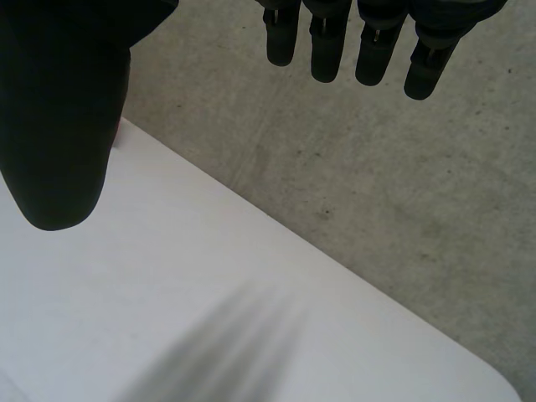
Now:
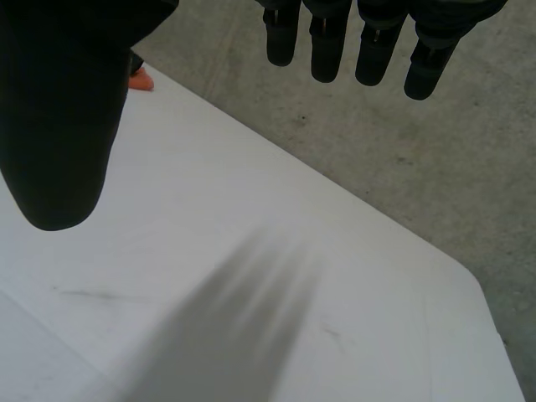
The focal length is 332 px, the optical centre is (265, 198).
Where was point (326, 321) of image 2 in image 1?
out of view
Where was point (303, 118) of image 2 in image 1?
[327, 212]
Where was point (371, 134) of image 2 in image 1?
[394, 230]
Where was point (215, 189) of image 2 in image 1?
[254, 294]
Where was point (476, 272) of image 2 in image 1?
[511, 377]
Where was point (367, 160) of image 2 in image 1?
[390, 255]
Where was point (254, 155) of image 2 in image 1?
[282, 250]
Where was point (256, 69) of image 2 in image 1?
[283, 164]
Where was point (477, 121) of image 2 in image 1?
[498, 223]
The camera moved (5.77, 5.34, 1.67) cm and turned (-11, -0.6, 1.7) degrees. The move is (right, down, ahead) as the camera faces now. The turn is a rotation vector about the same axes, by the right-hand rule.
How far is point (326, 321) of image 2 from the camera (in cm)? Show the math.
Match in image 1: out of view, so can't triangulate
Depth ≈ 33.1 cm
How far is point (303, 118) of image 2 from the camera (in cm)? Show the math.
Match in image 1: (327, 212)
Lens distortion: small
Corrected for the turn = (327, 212) rotated by (11, 0.6, -1.7) degrees = (331, 146)
Shift in x = 331 - 303 = 28 px
Pixels from centre = 331 - 265 = 66 px
Depth = (focal length × move right - pixels from centre × move ahead) / shift = (332 × 5.77 - 66 × 1.67) / 28 = (1915.64 - 110.22) / 28 = 1805.42 / 28 = 64.5 cm
